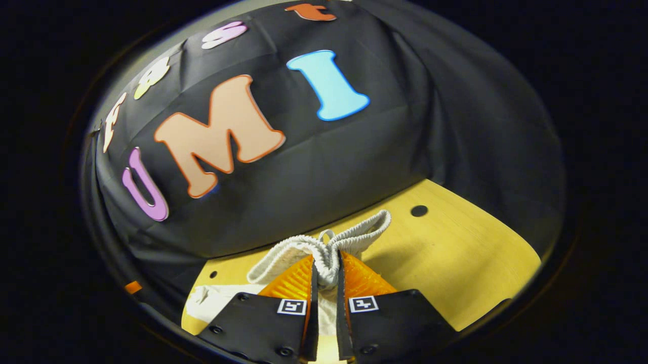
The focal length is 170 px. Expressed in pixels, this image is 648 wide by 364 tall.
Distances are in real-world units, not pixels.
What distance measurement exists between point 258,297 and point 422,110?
0.697m

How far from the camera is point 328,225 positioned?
0.564 m

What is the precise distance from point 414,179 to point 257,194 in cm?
57.6

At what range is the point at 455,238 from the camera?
0.892 ft

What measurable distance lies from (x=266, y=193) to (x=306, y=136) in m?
0.235

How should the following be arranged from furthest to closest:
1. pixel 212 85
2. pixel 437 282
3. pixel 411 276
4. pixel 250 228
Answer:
pixel 250 228 > pixel 212 85 > pixel 411 276 > pixel 437 282

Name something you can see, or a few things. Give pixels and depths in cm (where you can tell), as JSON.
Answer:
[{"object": "waist", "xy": [324, 248], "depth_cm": 12.9}, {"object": "worktop", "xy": [455, 262]}]

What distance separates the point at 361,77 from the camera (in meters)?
0.405

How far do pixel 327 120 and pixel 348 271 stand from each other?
44.9cm

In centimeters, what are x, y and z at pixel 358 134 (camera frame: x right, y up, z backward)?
(10.5, 18.2, -47.3)

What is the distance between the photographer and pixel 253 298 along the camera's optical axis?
58 millimetres

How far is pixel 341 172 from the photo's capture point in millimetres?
508

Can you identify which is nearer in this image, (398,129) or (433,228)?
(433,228)

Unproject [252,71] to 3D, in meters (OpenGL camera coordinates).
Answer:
(-0.221, 0.403, -0.339)

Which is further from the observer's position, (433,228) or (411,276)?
(433,228)

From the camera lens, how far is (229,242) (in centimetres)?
53.9

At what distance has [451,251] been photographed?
249 millimetres

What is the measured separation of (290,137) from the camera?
0.447m
